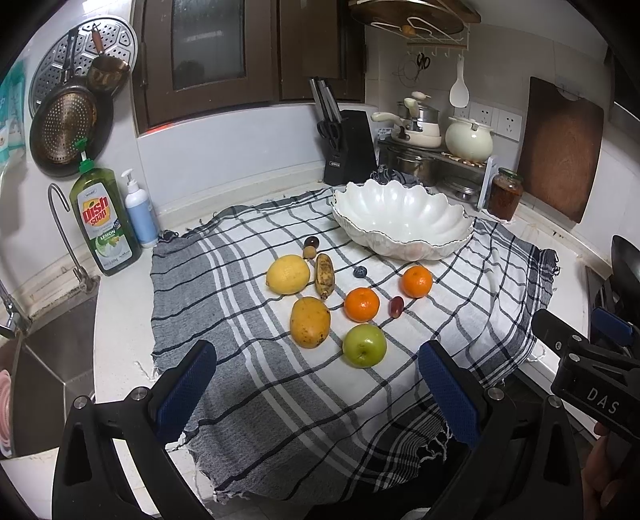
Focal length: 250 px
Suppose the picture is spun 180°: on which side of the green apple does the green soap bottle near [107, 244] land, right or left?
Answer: right
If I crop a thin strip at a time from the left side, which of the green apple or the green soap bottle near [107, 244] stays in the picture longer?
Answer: the green apple
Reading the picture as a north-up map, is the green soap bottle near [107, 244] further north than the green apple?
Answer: yes
